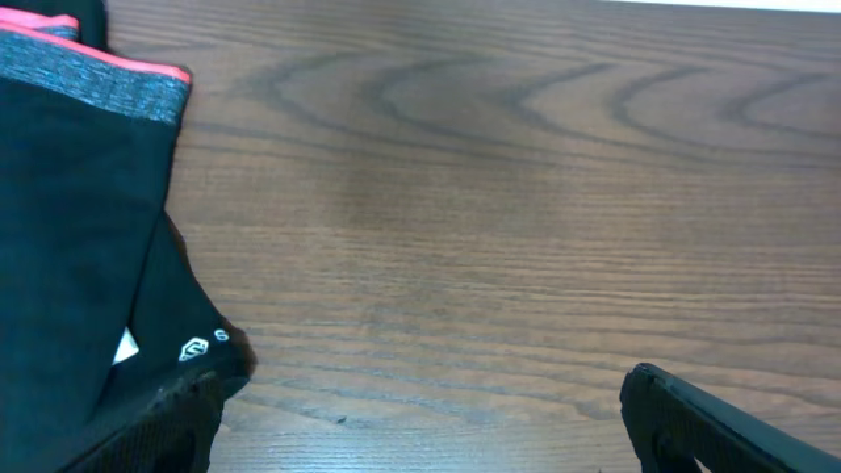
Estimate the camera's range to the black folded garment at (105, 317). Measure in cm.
27.0
